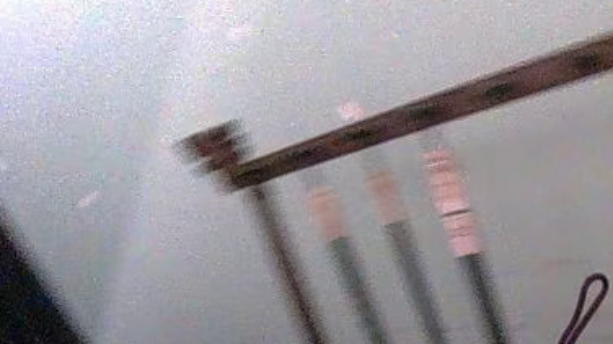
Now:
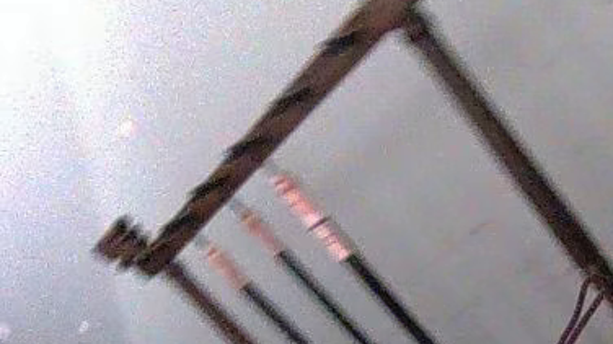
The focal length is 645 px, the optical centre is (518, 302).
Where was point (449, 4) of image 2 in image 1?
out of view
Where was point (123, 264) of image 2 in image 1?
[208, 166]
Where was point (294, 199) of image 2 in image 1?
[441, 181]
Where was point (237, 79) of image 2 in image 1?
[381, 33]
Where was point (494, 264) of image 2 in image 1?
[556, 302]
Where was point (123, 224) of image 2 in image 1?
[226, 127]
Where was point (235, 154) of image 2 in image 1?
[400, 114]
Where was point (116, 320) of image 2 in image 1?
[127, 208]
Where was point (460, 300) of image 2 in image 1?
[504, 322]
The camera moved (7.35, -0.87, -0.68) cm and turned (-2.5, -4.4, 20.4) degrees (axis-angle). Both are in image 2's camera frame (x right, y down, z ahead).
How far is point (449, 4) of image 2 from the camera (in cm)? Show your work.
Same point in image 1: out of view, so can't triangulate
Depth by eye ~ 35.4 cm
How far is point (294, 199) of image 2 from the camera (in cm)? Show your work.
Same point in image 1: (441, 181)
Lens distortion: small
Without the rotation = (441, 181) rotated by (2.5, 4.4, -20.4) degrees = (447, 179)
Disparity in x = 447 - 294 = 153 px
Pixels from centre = 447 - 518 = -71 px
Depth = (focal length * move right - pixels from centre * move ahead) / disparity = (645 * 7.35 - (-71) * (-0.68)) / 153 = (4740.75 - 48.28) / 153 = 4692.47 / 153 = 30.7 cm
